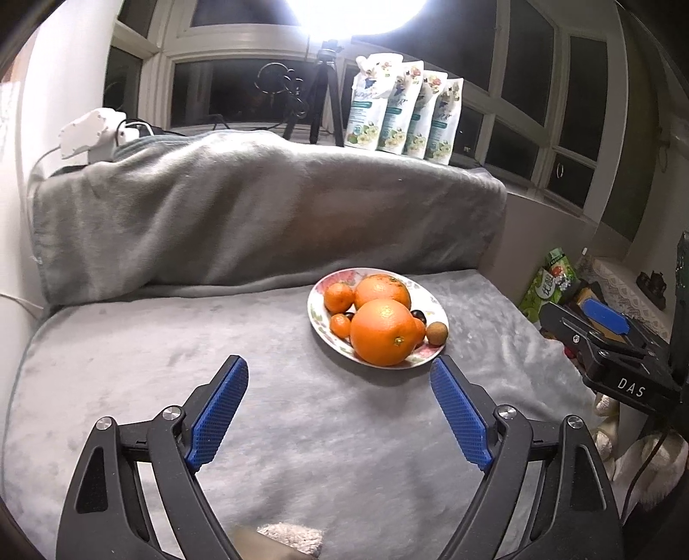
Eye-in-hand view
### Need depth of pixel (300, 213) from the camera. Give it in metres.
0.325 m.

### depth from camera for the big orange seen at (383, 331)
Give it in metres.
0.222 m.

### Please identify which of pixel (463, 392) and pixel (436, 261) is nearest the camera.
Pixel (463, 392).

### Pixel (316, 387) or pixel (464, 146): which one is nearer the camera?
Pixel (316, 387).

